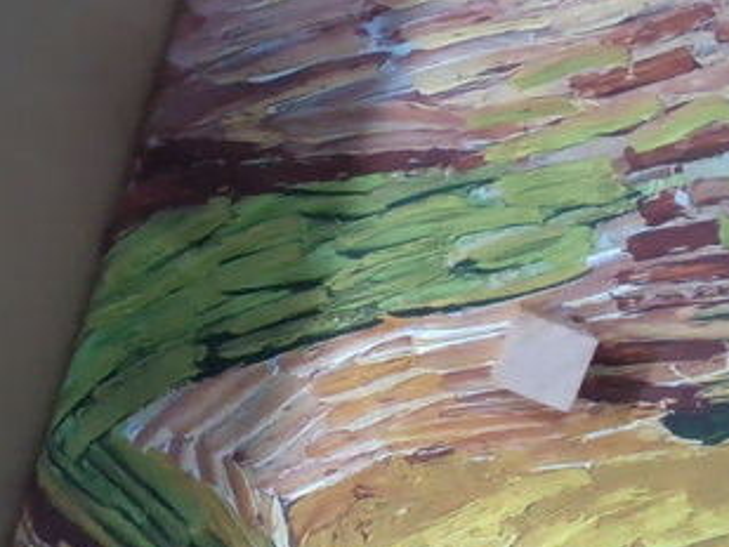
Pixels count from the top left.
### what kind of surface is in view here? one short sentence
it's a colorful surface that looks like a painting with thick brushstrokes.

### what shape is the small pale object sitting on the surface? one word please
cube

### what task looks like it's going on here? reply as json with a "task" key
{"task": "possibly picking up or placing a small object"}

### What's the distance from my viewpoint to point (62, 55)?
0.389 m.

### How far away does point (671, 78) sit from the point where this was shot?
0.411 m.

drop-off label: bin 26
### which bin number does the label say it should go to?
bin 26

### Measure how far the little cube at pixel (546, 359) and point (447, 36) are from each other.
0.132 m.

